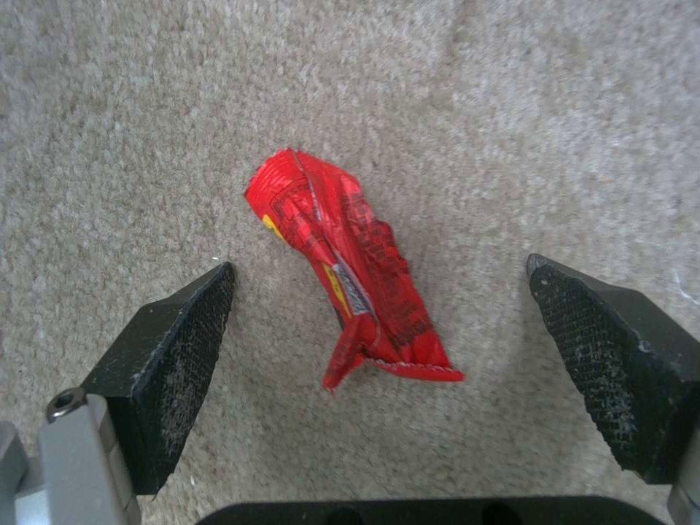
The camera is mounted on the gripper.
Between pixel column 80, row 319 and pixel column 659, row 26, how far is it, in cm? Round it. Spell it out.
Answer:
Twenty-six centimetres.
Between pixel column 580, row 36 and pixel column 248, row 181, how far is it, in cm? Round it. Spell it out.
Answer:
Fourteen centimetres.
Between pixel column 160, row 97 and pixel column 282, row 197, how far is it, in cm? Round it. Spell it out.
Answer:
Six centimetres.
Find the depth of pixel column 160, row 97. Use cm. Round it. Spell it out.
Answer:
Fourteen centimetres.
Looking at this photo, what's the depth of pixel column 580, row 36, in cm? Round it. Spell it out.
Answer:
Fourteen centimetres.
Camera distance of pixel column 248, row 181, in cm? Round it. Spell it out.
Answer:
Fifteen centimetres.
